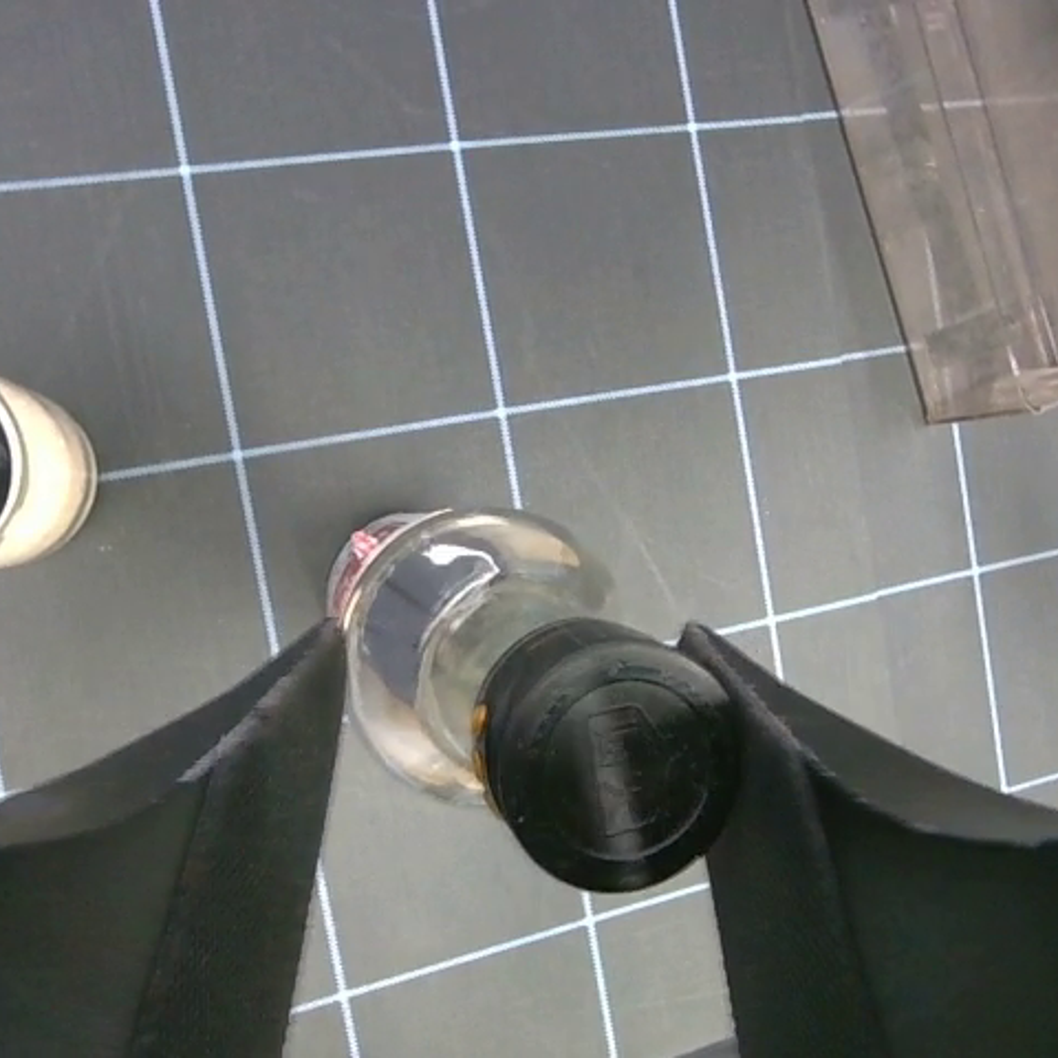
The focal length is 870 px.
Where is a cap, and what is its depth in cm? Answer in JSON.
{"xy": [607, 748], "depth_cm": 10.3}
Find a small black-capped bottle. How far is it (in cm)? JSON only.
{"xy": [499, 695], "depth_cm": 11.3}
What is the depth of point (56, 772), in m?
0.315
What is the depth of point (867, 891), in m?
0.066
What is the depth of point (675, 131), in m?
0.367
